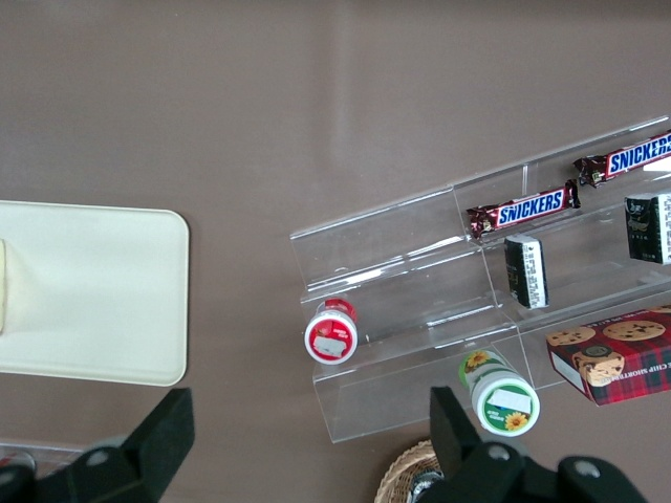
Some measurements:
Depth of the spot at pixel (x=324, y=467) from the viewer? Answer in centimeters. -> Around 61.9 cm
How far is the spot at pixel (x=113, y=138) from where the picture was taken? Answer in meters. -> Around 0.595 m
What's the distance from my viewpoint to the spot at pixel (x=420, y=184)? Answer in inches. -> Around 22.3 in
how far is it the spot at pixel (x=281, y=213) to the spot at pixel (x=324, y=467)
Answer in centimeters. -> Around 38.1 cm
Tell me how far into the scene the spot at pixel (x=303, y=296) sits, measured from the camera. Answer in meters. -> Around 0.590 m
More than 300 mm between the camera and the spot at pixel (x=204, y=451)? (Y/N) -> Y
